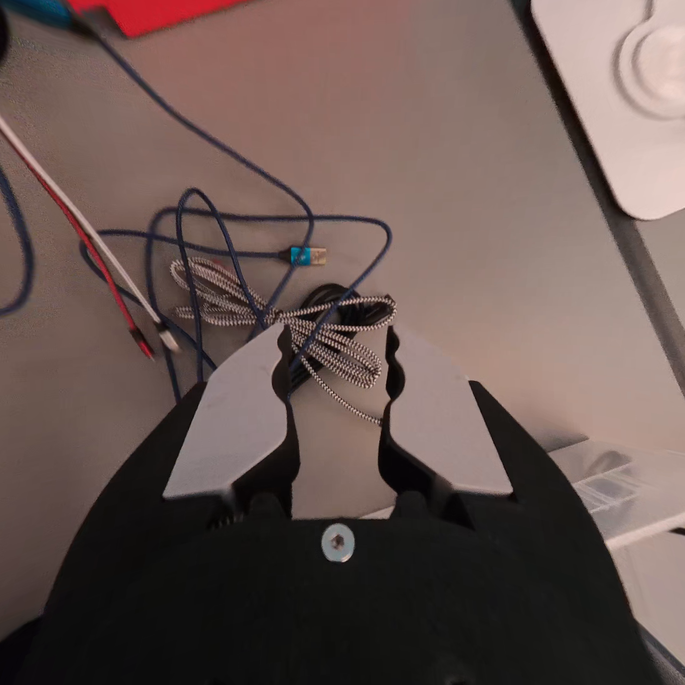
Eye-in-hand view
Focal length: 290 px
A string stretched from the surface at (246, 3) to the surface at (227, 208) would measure 0.171 m.
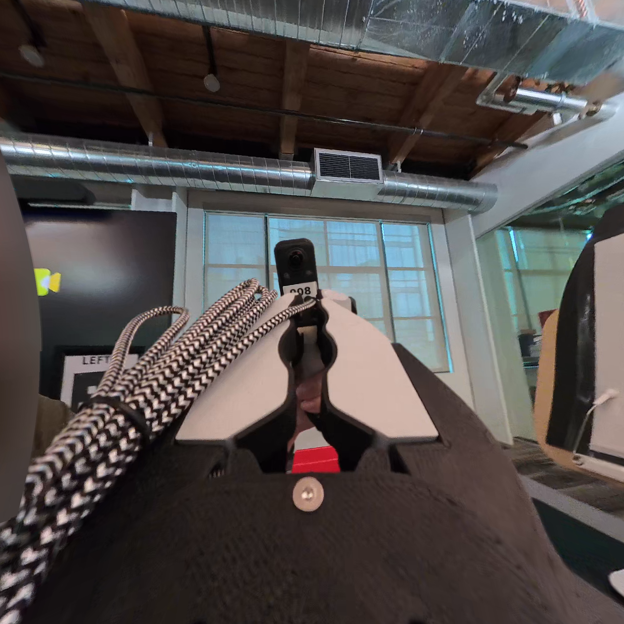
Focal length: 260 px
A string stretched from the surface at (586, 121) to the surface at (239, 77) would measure 2.964 m.
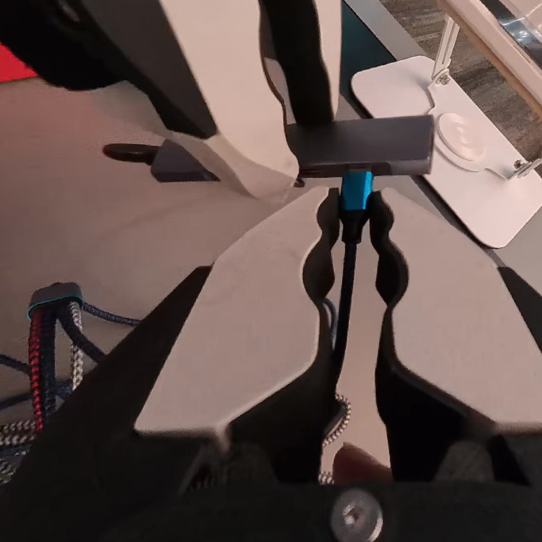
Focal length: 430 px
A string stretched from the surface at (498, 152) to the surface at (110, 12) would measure 0.465 m.
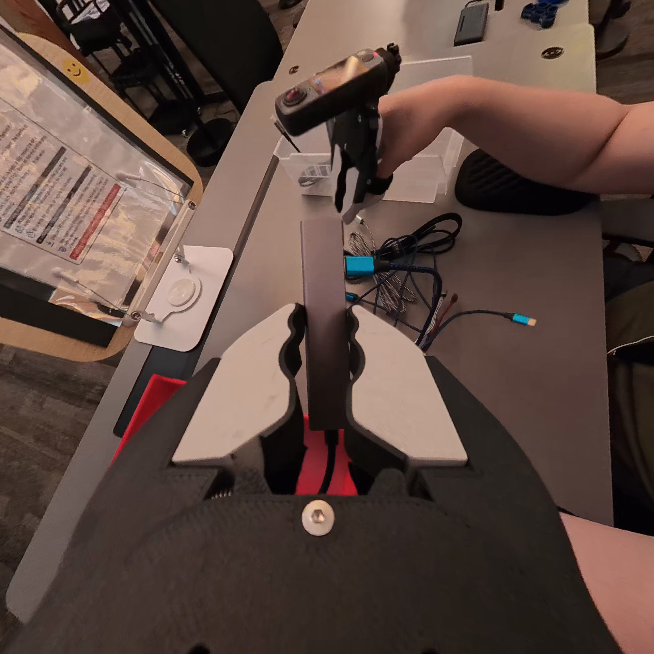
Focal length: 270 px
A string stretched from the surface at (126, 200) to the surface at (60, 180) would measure 0.066 m.
